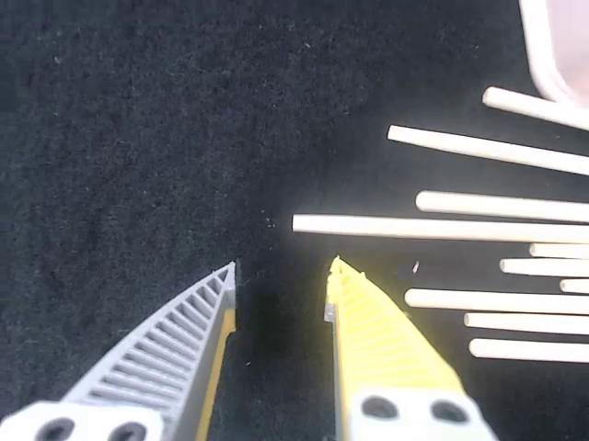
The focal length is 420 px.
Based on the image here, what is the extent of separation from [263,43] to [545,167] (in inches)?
4.02

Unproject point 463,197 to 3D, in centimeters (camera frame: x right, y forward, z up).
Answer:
(5.9, 13.8, 0.6)

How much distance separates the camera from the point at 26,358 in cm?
13.1

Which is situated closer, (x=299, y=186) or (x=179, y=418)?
(x=179, y=418)

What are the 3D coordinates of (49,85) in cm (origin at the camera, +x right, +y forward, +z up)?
(-7.6, 13.6, 4.2)

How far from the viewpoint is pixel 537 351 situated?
5.29 inches

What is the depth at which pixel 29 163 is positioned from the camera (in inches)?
5.30

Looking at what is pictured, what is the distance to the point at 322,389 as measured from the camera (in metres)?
0.133

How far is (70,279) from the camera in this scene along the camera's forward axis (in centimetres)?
13.3

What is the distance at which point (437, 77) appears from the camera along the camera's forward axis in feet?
0.463

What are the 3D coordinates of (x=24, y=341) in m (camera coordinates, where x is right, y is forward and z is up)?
(-0.081, 0.131, -0.040)

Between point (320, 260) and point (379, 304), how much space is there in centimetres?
3.4

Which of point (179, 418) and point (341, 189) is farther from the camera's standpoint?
point (341, 189)

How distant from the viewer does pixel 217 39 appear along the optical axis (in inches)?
5.52

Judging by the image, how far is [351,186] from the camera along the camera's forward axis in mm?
138

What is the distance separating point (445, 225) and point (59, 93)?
0.133 m

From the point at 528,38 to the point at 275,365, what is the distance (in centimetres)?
13.7

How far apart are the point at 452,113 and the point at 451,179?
2.2cm

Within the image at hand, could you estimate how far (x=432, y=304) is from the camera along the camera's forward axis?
13.6 cm

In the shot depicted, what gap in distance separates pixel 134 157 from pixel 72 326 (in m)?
0.057
